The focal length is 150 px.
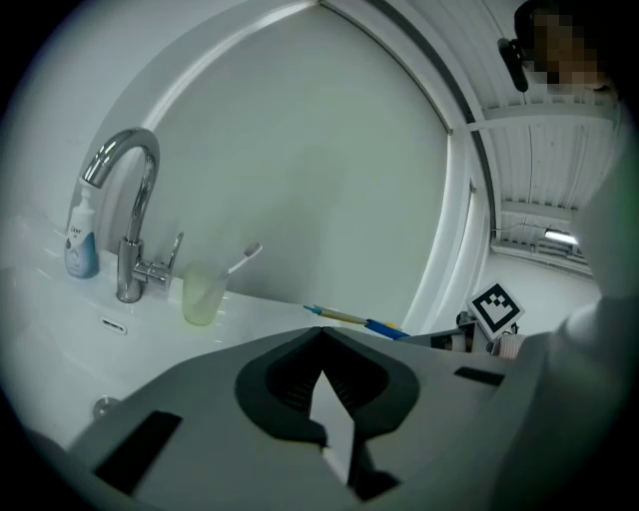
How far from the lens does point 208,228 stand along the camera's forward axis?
35.4 cm

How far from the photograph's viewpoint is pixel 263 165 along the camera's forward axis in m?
0.387

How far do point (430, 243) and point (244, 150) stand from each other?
3.803 ft

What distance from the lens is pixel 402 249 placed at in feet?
2.456

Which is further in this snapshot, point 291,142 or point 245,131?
point 291,142

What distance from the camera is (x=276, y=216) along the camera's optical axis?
433 millimetres

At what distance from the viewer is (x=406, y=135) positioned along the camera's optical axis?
0.635 m

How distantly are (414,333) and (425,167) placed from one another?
3.661ft

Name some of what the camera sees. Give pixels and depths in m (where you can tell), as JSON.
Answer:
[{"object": "toothbrush", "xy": [249, 255], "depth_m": 0.253}, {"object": "small bottle", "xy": [82, 240]}]

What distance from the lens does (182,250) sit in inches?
12.96

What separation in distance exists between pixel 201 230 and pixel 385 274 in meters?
0.774

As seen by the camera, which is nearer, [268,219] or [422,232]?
[268,219]

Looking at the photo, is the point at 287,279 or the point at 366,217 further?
the point at 366,217

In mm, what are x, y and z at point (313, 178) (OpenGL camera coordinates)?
(-19, 257, -462)

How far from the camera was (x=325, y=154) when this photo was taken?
1.522 ft

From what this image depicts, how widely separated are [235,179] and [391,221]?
658 millimetres

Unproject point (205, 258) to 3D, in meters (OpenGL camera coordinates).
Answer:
(-0.316, -0.008, -0.363)

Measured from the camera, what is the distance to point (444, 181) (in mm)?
910
